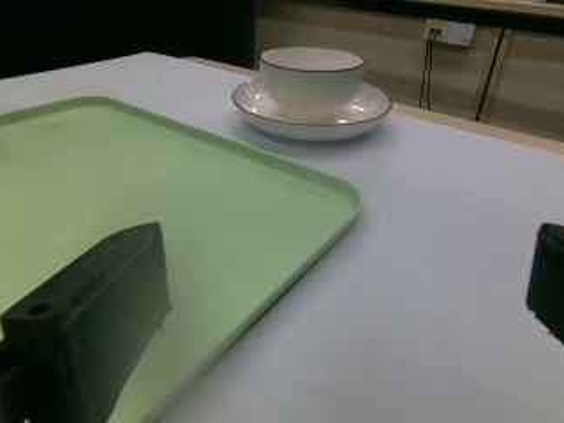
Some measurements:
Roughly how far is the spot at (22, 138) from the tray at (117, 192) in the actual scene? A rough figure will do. roughly 16 centimetres
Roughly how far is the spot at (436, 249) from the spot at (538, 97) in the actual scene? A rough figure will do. roughly 139 centimetres
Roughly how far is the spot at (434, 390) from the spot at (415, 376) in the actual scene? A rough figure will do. roughly 1 centimetre
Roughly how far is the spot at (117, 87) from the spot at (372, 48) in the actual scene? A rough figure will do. roughly 127 centimetres
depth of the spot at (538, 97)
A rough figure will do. It's about 130 centimetres away.
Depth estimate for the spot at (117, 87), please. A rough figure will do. Somewhere near 53 centimetres.
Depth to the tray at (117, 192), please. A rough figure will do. Close to 31 centimetres.
